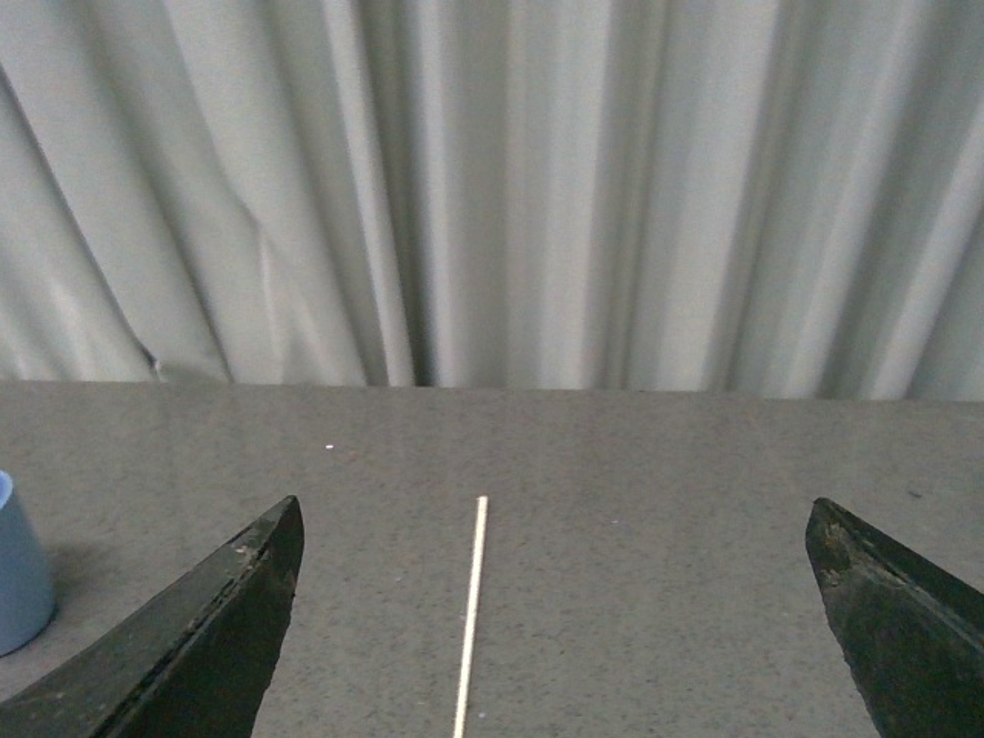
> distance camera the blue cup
0.391 m
